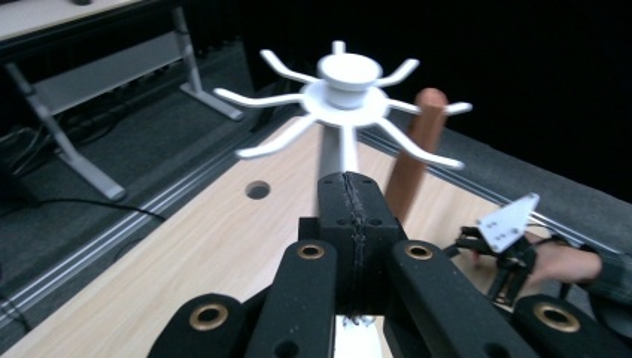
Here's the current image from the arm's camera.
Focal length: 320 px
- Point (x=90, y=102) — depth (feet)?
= 6.2
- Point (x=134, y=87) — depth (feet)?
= 6.7
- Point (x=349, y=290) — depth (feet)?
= 0.3
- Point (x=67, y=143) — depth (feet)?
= 4.8
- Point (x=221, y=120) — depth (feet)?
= 6.1
